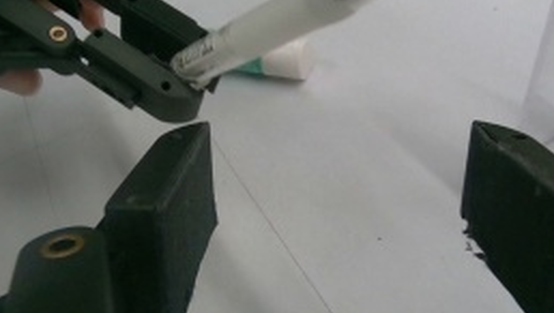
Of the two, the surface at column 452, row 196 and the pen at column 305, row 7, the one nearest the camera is the pen at column 305, row 7.
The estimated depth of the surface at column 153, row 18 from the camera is 0.16 m.
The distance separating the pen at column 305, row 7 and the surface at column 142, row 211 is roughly 0.05 m.
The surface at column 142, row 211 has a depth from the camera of 0.07 m.
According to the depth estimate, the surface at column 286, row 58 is 0.28 m from the camera.
